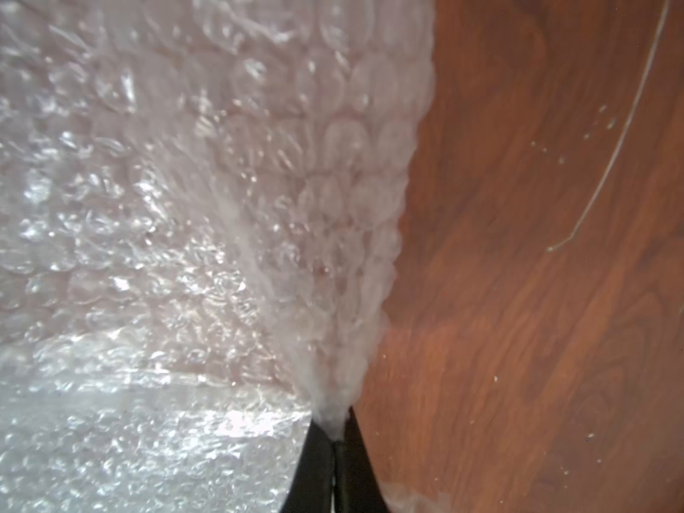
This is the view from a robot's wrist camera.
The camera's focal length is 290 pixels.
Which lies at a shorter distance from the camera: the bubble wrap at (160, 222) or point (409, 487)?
The bubble wrap at (160, 222).

